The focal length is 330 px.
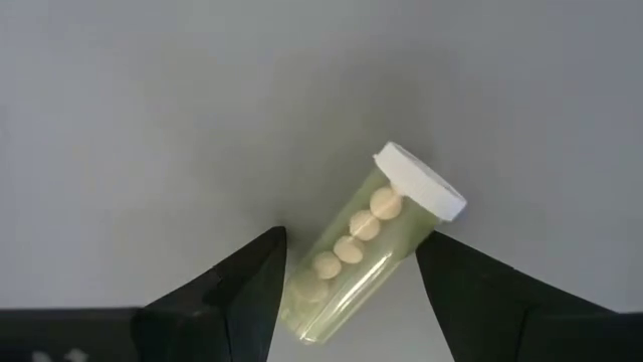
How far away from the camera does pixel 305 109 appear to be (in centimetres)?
10.1

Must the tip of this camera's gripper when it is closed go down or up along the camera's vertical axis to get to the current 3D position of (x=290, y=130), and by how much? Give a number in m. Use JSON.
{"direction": "up", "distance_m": 0.036}

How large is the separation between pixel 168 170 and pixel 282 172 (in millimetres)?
38

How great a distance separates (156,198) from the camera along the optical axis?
11.1 cm

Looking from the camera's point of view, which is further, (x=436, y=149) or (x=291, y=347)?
(x=291, y=347)

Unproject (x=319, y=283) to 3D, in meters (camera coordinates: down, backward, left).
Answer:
(0.031, -0.101, 0.001)

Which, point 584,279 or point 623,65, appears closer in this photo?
point 623,65

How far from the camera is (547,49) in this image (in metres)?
0.10

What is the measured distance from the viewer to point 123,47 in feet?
0.32

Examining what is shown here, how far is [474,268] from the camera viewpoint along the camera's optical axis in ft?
0.24

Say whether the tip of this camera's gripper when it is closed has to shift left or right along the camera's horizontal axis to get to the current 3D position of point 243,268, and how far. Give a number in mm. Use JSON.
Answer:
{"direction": "left", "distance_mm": 29}

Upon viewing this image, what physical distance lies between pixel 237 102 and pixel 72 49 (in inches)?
2.01

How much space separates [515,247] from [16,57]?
173mm

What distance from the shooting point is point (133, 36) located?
3.76 inches

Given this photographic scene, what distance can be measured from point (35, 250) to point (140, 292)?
0.129 feet

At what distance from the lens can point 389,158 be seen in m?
0.09

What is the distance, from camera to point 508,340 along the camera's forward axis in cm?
6.2

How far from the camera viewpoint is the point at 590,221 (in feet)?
0.36

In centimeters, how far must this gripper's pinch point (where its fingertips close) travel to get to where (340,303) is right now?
2.1

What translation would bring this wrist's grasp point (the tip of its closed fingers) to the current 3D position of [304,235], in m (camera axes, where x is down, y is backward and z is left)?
(-0.001, -0.005, 0.017)

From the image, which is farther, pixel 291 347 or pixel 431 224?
pixel 291 347

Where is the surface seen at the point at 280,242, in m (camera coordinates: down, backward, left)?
(0.017, -0.094, 0.013)

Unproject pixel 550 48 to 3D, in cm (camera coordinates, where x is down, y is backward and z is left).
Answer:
(-4.0, -9.5, -6.6)

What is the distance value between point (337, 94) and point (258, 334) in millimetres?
70

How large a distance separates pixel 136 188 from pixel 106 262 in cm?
3.3
